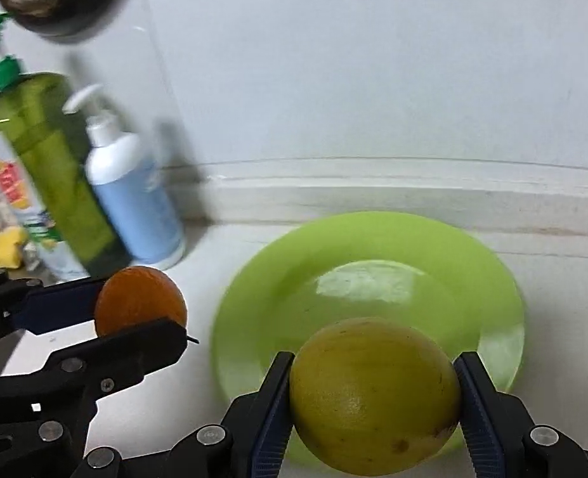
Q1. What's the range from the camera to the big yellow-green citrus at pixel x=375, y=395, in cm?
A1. 8.8 centimeters

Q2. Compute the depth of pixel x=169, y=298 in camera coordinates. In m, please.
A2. 0.147 meters

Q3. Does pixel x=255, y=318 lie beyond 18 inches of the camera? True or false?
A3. false

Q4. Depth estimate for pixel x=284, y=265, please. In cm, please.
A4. 31.9 centimeters

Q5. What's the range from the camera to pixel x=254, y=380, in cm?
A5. 24.8 centimeters

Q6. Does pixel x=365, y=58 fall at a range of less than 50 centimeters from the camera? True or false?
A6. true

